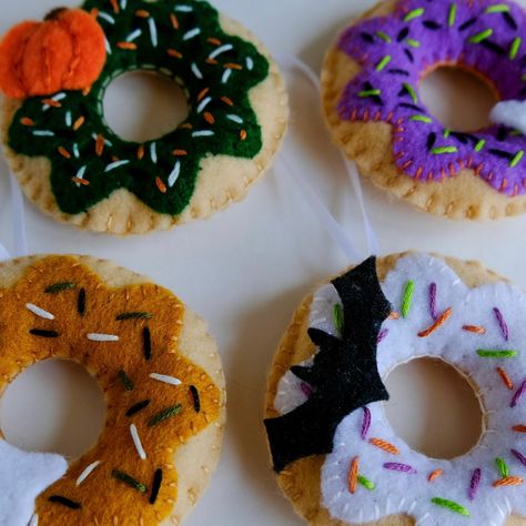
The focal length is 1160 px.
So how far away from us is the black felt bat in this picture, in centimeters? Digits only. 32.9
Kindly provide the distance between the green sprinkle stitch located at column 496, row 353 and the black felt bat located at column 336, row 371. I need it in centimeters. Digits only. 4.8
How far is pixel column 206, row 279 from me, looking through this camera, in centimeters? Digits only. 36.5
which one closer to camera, the white sprinkle stitch located at column 138, row 442 or pixel column 382, row 73? white sprinkle stitch located at column 138, row 442
